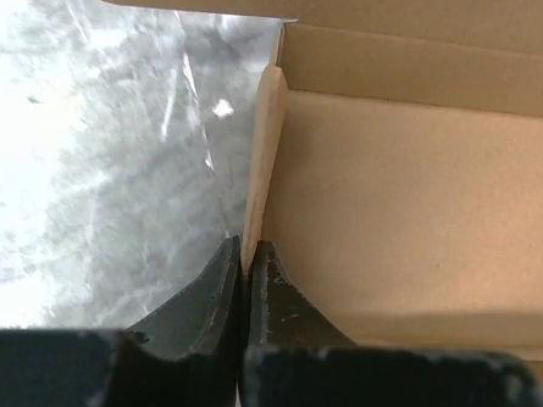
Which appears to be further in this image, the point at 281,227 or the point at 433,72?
the point at 281,227

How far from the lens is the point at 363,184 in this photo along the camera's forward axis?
0.174 meters

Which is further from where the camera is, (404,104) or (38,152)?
(404,104)

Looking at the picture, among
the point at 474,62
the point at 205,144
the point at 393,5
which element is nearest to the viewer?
the point at 393,5

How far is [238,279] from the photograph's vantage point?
0.362 ft

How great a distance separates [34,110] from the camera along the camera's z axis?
0.147 metres

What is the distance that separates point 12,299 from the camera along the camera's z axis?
0.499 feet

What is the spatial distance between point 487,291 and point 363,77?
0.324 ft

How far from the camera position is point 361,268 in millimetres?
179

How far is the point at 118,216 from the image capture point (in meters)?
0.158

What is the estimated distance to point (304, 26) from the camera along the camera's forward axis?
125mm

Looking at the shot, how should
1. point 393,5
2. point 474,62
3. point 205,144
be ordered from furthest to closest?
point 205,144
point 474,62
point 393,5

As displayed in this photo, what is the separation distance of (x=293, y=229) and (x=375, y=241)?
0.103 feet

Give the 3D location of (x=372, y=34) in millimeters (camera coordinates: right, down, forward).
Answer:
(27, -46, 128)

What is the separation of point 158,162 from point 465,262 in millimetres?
121

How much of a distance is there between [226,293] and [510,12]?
0.097 m

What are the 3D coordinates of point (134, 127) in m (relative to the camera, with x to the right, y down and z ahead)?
(-0.045, -0.025, 0.157)

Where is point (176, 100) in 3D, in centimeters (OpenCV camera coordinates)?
(-3.2, -3.5, 16.0)

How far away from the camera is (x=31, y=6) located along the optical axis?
0.144m

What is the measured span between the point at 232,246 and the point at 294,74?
0.060m

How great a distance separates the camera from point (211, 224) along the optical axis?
0.168 meters

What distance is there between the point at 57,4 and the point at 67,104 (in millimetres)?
31
